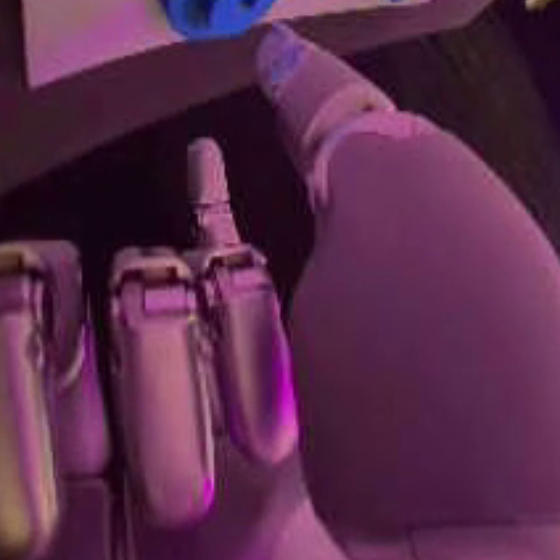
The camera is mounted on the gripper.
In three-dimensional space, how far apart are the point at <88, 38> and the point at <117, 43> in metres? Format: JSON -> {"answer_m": 0.016}
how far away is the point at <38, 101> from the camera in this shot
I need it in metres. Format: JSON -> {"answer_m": 0.133}
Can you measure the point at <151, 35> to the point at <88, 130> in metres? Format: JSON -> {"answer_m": 0.072}
